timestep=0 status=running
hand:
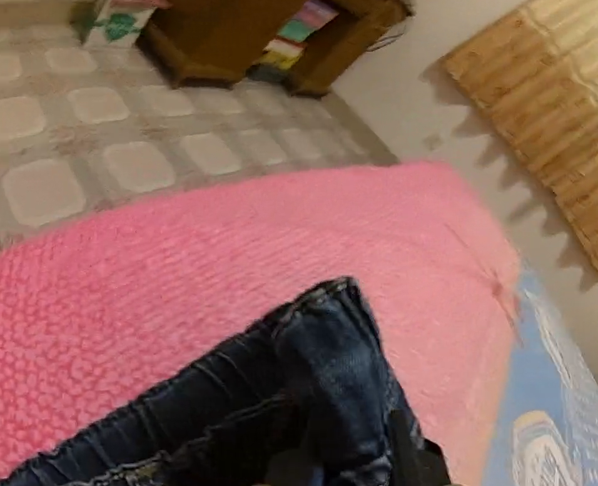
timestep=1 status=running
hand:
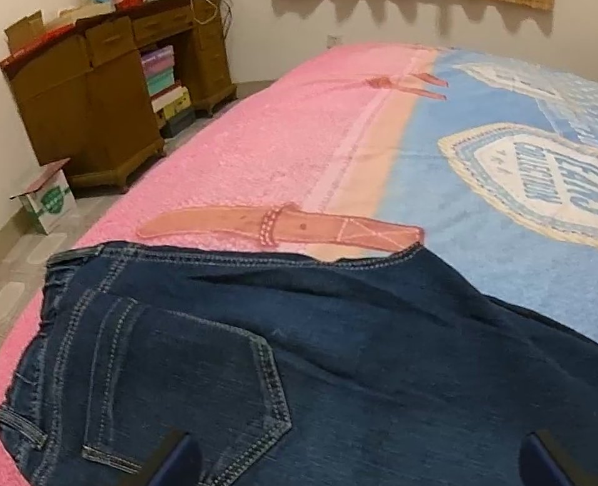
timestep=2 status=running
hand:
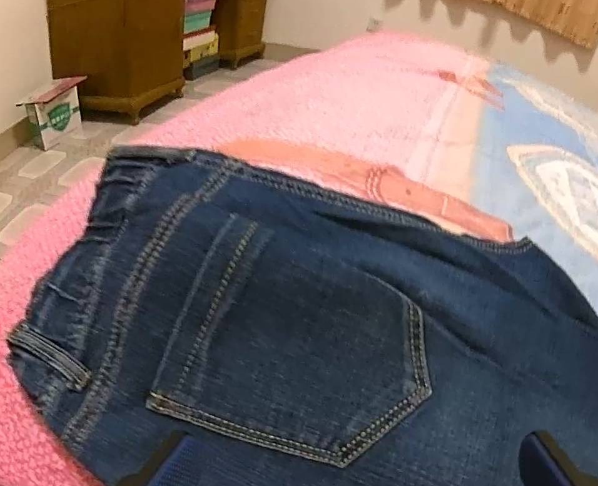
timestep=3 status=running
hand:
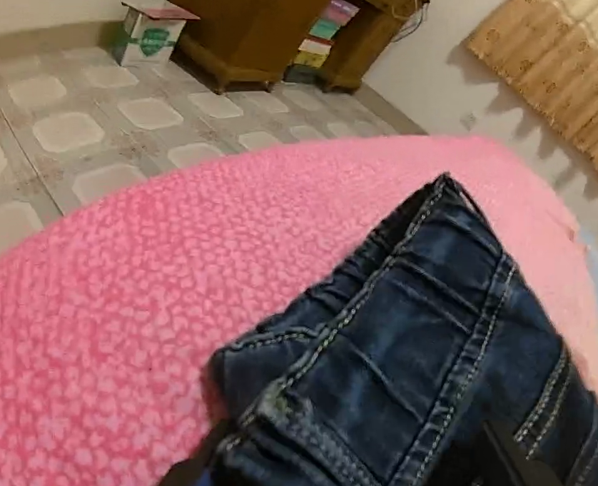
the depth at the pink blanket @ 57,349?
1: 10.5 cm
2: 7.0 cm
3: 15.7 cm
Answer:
1
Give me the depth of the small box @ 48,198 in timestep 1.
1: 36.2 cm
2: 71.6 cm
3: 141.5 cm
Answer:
3
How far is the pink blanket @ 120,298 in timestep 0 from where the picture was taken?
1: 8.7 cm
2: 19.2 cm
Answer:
2
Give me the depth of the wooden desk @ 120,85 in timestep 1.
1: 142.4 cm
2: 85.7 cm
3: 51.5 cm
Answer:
1
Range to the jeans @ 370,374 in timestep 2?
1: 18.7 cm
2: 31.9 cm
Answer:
1
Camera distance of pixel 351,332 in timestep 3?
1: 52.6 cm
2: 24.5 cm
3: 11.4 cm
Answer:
3
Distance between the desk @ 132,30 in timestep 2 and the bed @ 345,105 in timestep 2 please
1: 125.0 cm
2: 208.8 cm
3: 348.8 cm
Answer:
1
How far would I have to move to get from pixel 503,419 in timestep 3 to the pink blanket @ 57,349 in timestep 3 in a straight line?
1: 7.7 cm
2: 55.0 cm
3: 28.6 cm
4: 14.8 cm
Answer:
4
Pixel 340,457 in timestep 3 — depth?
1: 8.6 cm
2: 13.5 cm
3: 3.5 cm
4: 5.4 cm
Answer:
1
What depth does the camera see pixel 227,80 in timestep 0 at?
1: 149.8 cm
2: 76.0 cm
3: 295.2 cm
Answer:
1
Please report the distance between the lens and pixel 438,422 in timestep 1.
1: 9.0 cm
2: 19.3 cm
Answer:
2
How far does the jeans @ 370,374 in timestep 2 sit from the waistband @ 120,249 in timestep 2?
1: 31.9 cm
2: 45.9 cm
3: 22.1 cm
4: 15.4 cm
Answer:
4
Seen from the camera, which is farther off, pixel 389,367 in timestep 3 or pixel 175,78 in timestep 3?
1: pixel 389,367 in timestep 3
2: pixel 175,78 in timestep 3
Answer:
2
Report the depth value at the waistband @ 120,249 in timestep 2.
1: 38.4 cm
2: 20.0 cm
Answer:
2
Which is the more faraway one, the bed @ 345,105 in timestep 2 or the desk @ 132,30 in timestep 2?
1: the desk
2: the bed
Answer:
1
